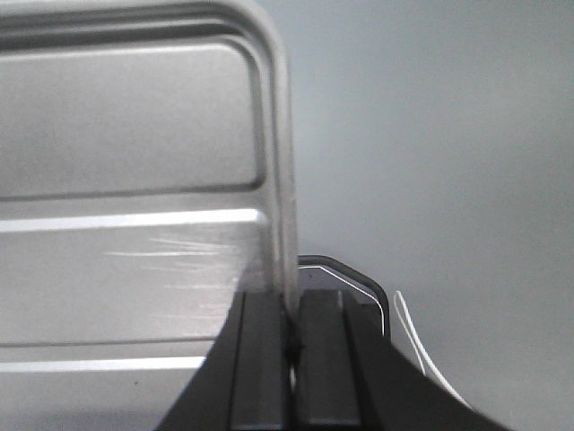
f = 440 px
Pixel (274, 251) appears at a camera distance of 13.1 centimeters.
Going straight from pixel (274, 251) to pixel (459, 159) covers 94.3 centimeters.
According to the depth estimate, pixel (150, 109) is 12.0 centimeters from the camera.
